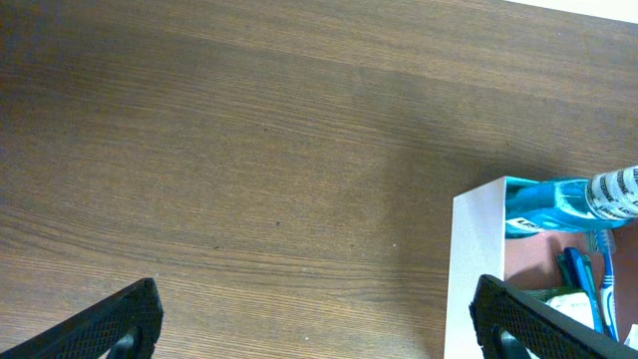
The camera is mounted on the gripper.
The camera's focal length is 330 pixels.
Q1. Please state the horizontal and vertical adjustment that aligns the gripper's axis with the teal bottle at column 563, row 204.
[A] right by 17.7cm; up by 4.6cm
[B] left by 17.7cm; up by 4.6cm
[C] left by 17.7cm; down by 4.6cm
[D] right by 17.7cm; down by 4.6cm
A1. D

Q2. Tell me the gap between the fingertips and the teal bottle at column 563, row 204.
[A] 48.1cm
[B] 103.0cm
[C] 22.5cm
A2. C

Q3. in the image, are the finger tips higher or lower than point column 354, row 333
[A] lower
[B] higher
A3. B

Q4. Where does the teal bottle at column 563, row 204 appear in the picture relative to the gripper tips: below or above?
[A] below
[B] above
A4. B

